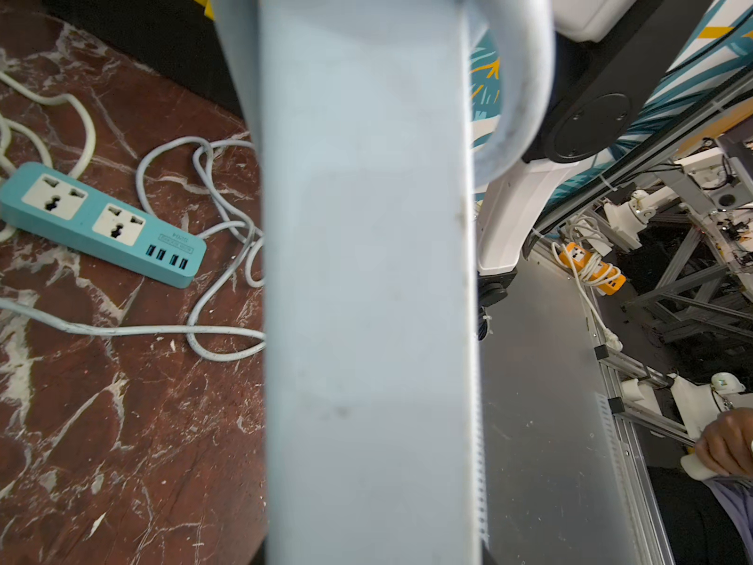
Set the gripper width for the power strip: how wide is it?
5.7 cm
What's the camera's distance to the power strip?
28.4 cm
